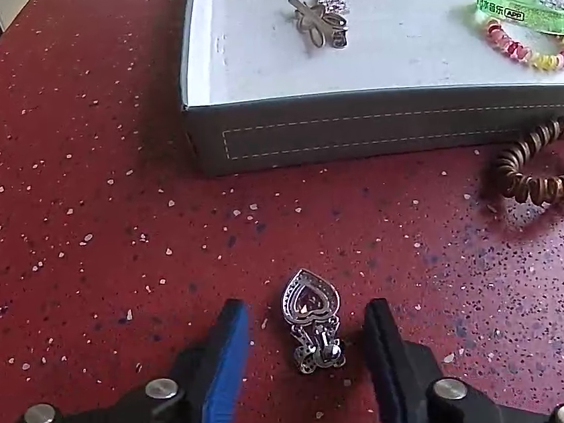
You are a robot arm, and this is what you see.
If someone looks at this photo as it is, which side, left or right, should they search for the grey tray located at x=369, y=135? Right.
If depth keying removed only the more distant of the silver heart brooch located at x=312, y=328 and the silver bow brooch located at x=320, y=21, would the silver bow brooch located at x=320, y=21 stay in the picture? No.
